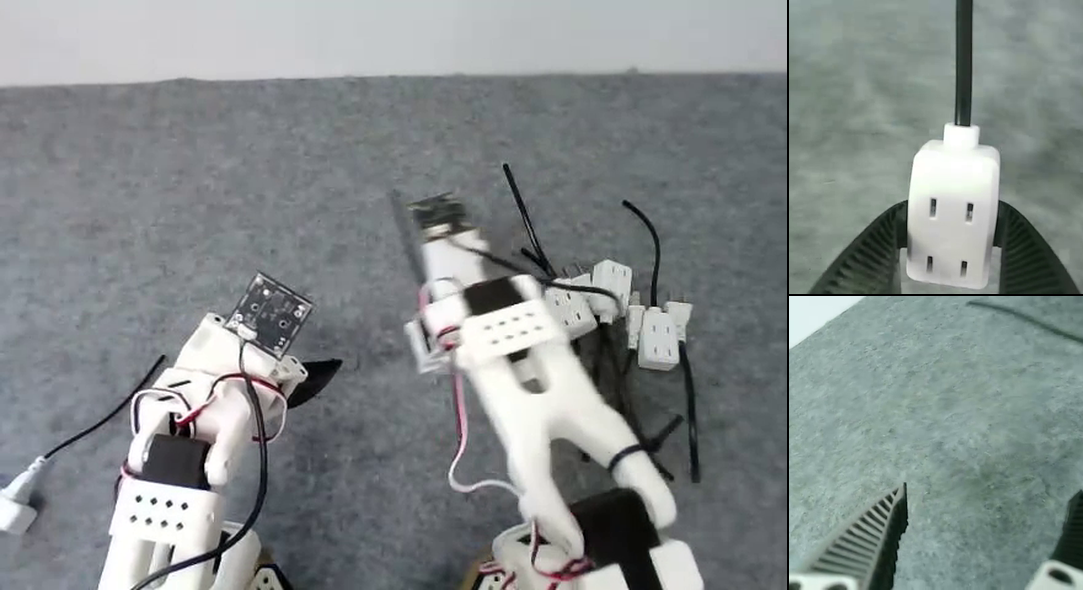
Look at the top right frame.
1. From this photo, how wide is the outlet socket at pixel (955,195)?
31 millimetres
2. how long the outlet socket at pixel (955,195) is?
58 millimetres
